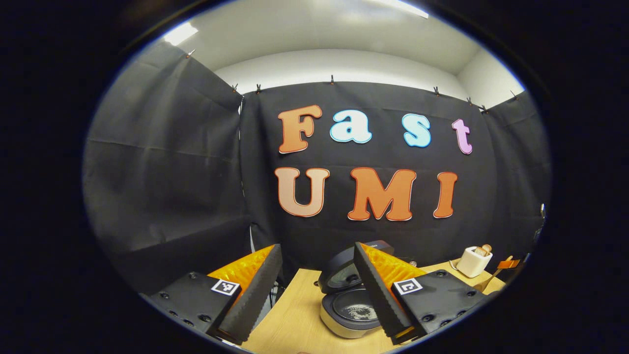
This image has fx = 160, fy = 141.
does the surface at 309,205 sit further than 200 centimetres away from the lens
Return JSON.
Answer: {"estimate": false}
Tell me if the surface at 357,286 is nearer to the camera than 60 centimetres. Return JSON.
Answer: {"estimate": true}
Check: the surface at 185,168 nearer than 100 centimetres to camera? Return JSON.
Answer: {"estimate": true}
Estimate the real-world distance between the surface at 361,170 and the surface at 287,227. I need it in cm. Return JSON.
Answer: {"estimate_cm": 57.5}
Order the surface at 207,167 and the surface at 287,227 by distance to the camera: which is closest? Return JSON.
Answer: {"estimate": "surface at 207,167"}
